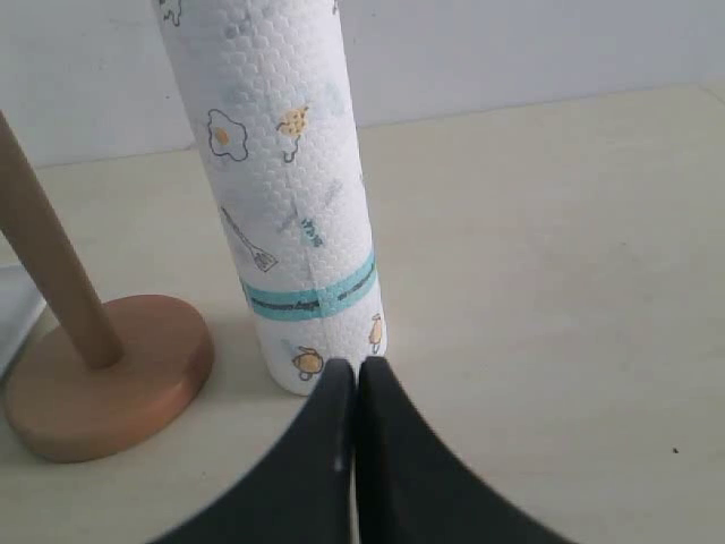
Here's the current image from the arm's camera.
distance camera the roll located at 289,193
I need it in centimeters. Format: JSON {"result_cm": 26.9}
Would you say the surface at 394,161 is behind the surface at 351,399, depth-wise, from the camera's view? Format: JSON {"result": true}
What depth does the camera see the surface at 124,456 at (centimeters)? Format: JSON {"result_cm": 33.0}
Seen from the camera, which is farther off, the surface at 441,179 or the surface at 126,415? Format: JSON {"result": "surface at 441,179"}
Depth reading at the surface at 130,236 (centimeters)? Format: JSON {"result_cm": 54.9}
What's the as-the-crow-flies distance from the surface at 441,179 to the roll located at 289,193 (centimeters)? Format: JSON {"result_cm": 31.0}
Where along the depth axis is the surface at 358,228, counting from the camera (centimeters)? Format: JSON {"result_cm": 30.3}
